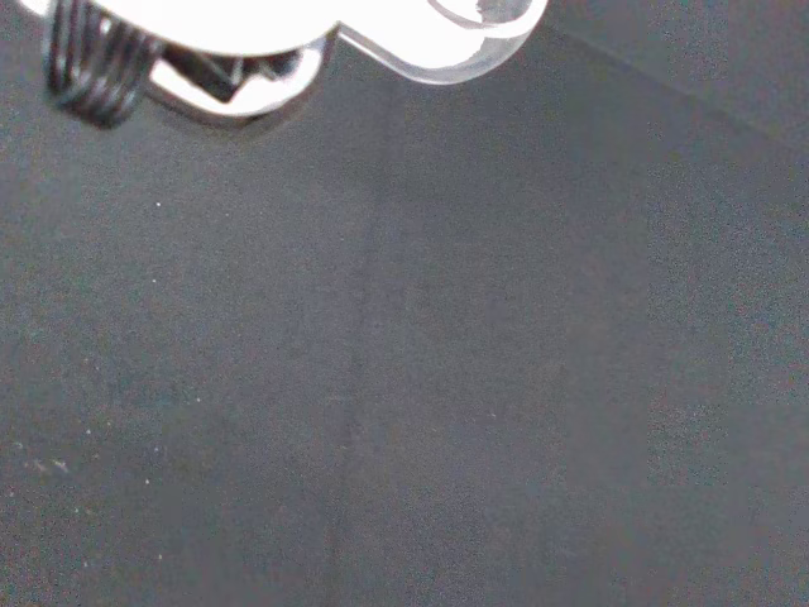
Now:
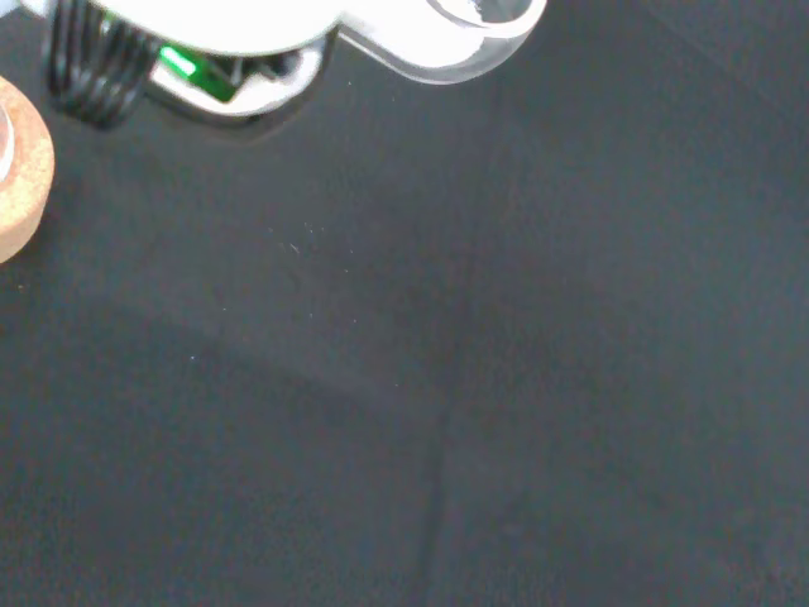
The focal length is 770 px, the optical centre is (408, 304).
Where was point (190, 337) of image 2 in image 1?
out of view
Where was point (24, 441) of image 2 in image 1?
out of view
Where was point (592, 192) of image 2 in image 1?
[520, 290]
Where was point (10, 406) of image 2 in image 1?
out of view
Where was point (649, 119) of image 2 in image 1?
[589, 179]
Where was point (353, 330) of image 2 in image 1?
[155, 582]
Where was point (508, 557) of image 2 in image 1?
out of view
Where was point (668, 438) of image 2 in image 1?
out of view
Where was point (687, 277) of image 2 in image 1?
[663, 377]
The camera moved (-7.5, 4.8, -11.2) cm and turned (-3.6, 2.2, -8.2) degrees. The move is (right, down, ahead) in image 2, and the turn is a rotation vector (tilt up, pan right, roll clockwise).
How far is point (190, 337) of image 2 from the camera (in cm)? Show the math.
Same point in image 1: out of view, so can't triangulate
Depth ≈ 31.9 cm
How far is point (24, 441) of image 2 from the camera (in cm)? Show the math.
Same point in image 1: out of view, so can't triangulate
Depth ≈ 27.2 cm
